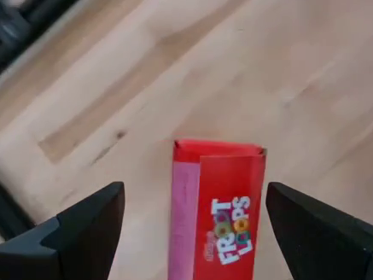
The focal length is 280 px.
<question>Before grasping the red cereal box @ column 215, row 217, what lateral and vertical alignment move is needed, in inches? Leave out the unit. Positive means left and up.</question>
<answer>-0.2, -0.3</answer>
